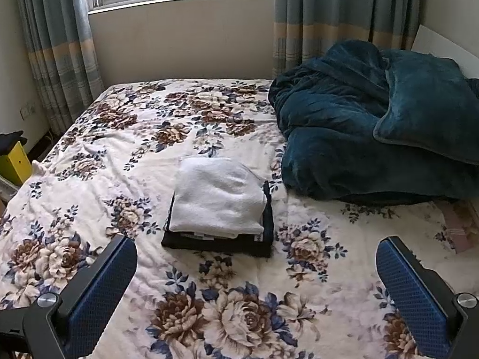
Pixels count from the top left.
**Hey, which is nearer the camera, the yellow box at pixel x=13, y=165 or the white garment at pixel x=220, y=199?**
The white garment.

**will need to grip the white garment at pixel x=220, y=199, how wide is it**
About 26.0 centimetres, judging by the image.

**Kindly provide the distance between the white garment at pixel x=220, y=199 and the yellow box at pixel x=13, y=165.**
It comes to 153.4 centimetres.

